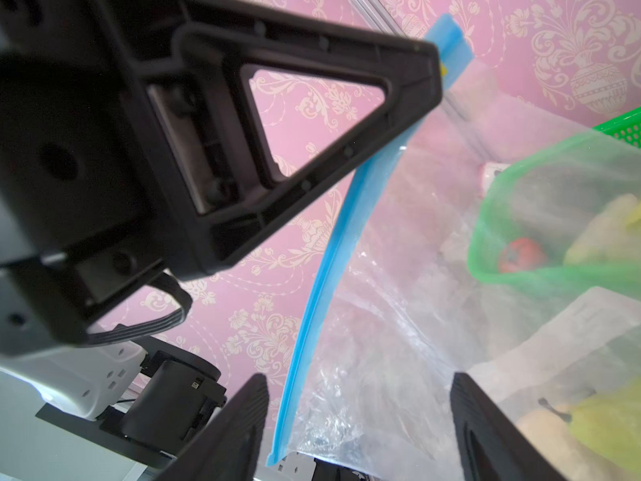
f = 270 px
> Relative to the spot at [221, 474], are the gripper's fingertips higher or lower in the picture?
higher
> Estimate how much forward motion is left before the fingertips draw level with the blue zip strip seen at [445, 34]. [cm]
3.4
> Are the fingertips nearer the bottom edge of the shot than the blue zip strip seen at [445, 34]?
yes
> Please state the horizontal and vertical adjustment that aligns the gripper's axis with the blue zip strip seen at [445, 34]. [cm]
2.5 right, then 10.2 up
